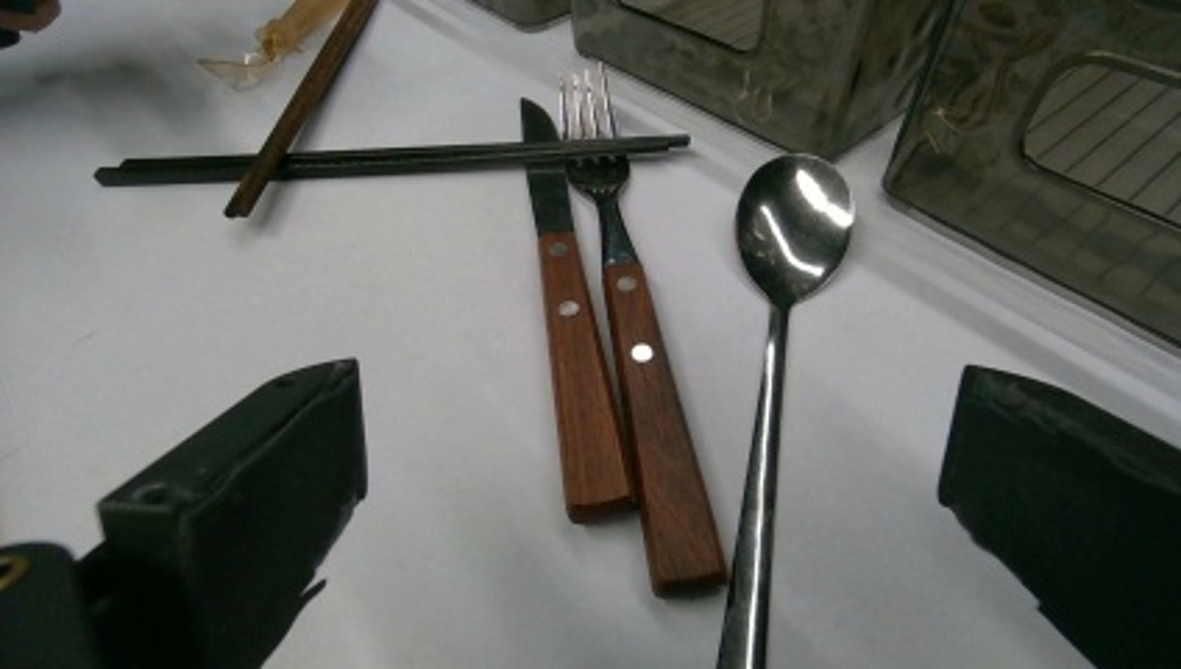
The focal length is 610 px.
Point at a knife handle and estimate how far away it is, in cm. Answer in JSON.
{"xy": [597, 466], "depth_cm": 14.1}
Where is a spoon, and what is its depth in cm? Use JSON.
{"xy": [792, 216], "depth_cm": 18.5}
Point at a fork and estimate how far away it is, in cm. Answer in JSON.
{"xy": [686, 561], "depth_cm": 12.6}
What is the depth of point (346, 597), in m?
0.136
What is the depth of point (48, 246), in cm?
23.2
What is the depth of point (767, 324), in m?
0.177
